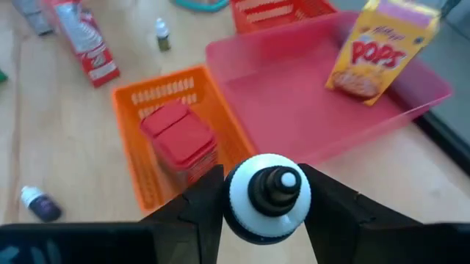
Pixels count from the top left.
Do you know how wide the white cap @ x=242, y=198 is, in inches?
1.1 inches
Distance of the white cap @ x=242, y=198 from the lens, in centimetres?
7.8 centimetres
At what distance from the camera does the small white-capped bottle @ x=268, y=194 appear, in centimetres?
7.0 centimetres
